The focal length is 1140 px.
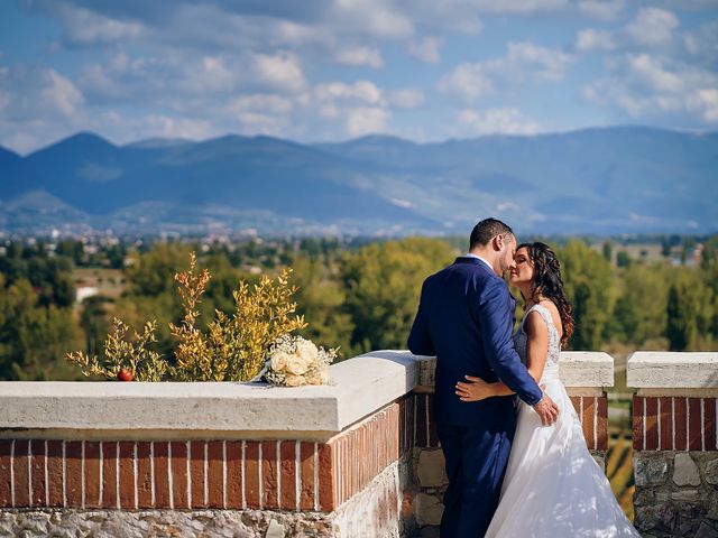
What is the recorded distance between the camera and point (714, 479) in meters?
5.58

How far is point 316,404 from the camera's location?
4.50 metres

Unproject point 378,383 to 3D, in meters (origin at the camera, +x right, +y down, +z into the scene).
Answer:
(0.09, 0.51, 5.07)

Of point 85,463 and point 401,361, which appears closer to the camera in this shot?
point 85,463

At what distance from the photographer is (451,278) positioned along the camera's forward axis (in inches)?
213

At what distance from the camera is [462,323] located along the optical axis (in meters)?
5.38

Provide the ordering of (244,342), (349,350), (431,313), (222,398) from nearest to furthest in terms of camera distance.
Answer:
(222,398)
(431,313)
(244,342)
(349,350)

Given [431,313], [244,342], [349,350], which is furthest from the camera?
[349,350]

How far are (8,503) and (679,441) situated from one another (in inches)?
123

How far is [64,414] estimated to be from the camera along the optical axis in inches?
183

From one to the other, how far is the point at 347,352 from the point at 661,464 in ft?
228

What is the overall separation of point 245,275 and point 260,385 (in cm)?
7063

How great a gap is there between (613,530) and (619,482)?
4168 cm

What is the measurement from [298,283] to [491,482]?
241 feet

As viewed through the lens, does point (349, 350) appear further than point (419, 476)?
Yes

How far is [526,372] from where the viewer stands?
524cm

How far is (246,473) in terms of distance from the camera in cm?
463

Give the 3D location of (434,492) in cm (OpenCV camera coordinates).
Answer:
(40, 119, 609)

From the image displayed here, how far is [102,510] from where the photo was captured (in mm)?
4715

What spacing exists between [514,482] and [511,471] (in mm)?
94

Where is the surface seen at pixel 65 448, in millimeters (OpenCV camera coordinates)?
(-1207, 741, 4711)

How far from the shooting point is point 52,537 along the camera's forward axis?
4.76 m

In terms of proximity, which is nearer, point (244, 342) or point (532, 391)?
point (532, 391)
